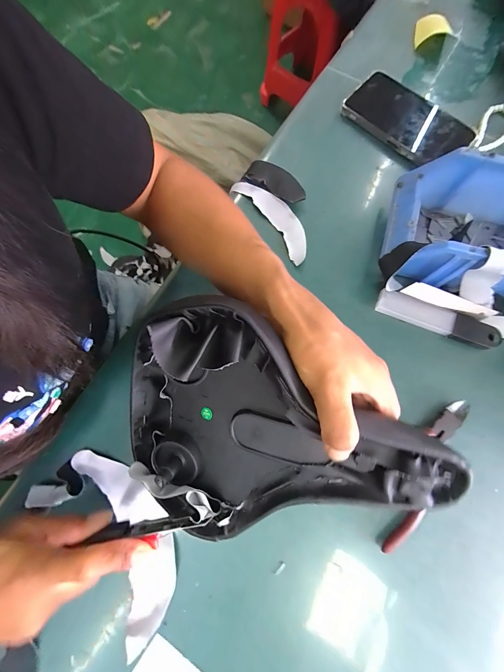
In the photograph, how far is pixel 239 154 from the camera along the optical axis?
823mm

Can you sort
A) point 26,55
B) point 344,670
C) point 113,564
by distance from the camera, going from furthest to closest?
1. point 344,670
2. point 113,564
3. point 26,55

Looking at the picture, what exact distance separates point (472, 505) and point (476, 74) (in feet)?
1.936

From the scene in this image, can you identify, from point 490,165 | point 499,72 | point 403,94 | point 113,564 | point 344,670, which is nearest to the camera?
point 113,564

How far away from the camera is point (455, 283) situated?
1.009 ft

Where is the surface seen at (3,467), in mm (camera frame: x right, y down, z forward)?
(-162, 85, 183)

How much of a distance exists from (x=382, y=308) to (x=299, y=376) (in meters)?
0.179

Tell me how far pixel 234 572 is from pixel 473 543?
0.222 m

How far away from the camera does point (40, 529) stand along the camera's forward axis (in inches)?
7.84

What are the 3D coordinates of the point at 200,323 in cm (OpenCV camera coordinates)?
(-3.5, -0.8, 19.3)

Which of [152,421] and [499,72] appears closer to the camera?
[152,421]

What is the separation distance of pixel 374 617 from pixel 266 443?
19.4 centimetres

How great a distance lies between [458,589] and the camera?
252 mm

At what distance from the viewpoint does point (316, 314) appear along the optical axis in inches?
7.28

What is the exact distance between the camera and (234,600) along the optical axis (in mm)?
248

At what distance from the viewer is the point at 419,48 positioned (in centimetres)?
42.8

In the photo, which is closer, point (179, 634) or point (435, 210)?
point (179, 634)

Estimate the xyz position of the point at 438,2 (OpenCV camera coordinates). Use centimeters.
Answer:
(30.2, -54.0, 45.4)

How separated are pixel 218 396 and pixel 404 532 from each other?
0.210m

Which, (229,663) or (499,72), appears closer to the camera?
(229,663)

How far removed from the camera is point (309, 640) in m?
0.238

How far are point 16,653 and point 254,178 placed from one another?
515 millimetres

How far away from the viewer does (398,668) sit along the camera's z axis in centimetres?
23.6
